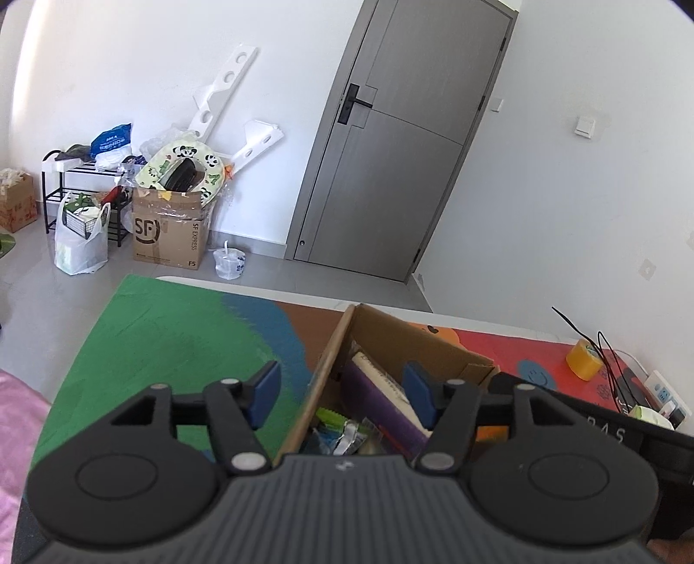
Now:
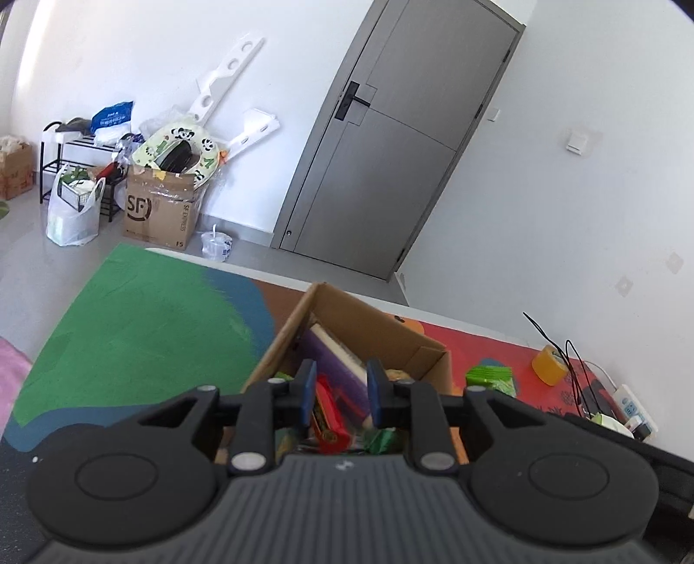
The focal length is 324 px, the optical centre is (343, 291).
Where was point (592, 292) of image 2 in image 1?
[615, 278]
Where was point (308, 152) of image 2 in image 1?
[314, 160]
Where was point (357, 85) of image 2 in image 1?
[357, 87]
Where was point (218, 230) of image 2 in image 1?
[230, 246]
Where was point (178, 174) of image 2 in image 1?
[184, 193]
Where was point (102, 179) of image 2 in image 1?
[107, 204]
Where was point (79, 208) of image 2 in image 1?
[86, 236]
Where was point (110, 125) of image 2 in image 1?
[110, 149]
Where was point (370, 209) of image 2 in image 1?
[382, 212]
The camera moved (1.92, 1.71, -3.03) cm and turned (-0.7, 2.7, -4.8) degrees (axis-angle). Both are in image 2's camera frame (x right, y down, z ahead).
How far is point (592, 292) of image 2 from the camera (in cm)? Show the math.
In image 1: (615, 278)
Lens distortion: too large to triangulate
Depth by eye ≈ 84.4 cm
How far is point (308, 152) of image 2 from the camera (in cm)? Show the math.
In image 1: (314, 160)
Lens distortion: too large to triangulate
Depth by eye ≈ 169.2 cm
